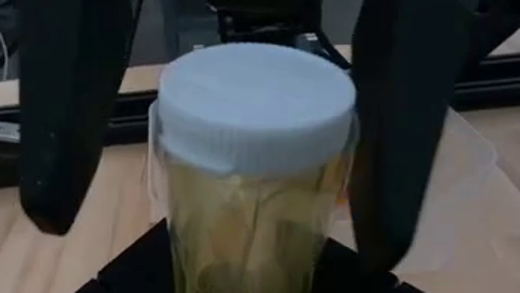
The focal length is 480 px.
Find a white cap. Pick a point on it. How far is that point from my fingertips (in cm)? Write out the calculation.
Where the fingertips would meet: at (241, 246), depth ≈ 11.0 cm
White cap: at (257, 98), depth ≈ 6.3 cm
Ahead = object depth - fingertip depth = 6.3 - 11.0 = -4.7 cm
Right of the fingertips ≈ -0.2 cm
Down from the fingertips ≈ -2.7 cm
Distance = sqrt(ahead^2 + right^2 + down^2) = sqrt((-4.7)^2 + (-0.2)^2 + (-2.7)^2) = 5.4 cm
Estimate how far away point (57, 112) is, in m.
0.071
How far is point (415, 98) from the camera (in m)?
0.070
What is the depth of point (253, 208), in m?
0.066
